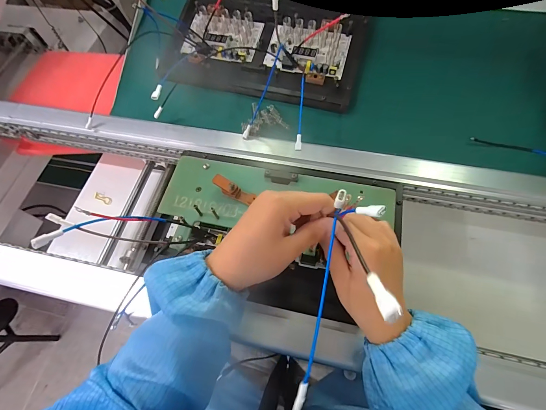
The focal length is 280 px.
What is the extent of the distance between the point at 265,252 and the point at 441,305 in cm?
41.2

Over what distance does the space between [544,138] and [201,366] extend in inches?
22.12

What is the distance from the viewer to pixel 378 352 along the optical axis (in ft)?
0.837

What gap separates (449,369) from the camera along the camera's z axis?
0.231 meters

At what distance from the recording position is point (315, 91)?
0.457 m

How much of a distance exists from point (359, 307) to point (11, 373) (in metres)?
1.387

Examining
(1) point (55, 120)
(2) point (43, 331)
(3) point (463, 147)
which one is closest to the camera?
(3) point (463, 147)

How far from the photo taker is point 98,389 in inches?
10.30

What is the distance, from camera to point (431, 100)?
0.488 m

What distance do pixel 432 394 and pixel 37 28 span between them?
43.02 inches

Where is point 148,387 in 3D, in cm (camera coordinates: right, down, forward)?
(-11.3, 16.5, 25.6)

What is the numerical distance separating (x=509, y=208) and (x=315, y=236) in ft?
1.138

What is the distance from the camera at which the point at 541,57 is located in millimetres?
460

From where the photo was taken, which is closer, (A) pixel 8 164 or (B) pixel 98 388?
(B) pixel 98 388

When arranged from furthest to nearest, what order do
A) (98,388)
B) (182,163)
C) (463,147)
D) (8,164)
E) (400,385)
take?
1. (8,164)
2. (463,147)
3. (182,163)
4. (98,388)
5. (400,385)

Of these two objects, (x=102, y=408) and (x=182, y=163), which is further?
(x=182, y=163)

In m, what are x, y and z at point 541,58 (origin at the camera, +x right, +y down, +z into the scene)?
(0.438, -0.239, 0.460)

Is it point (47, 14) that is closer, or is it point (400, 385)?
point (400, 385)

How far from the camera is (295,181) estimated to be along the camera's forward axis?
37.9cm

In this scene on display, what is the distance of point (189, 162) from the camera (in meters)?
0.400

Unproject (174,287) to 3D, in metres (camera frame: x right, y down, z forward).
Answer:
(-0.079, 0.066, 0.227)

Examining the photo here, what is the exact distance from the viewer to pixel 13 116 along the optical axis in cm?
52.6

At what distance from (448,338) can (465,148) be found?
34.3 cm
